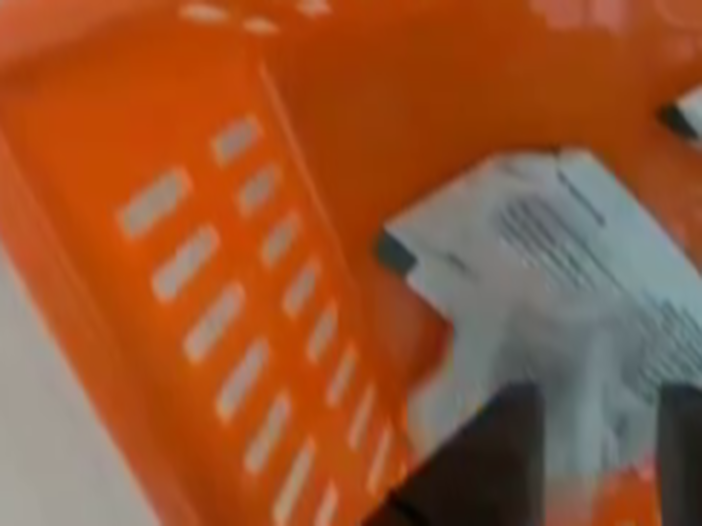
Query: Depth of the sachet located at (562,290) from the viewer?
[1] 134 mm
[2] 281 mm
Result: 1
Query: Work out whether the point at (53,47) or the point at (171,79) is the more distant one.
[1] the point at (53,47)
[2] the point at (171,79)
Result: 2
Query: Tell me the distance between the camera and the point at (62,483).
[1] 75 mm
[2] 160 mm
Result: 2
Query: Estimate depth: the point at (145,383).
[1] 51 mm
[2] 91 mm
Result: 2
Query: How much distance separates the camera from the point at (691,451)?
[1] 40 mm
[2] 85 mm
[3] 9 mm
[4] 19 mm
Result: 2
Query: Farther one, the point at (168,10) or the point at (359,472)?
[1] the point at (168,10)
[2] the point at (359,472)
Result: 2
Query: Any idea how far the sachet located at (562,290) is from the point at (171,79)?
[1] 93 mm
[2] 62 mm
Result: 2
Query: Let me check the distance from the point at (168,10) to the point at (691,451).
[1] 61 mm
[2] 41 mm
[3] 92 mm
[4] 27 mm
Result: 1
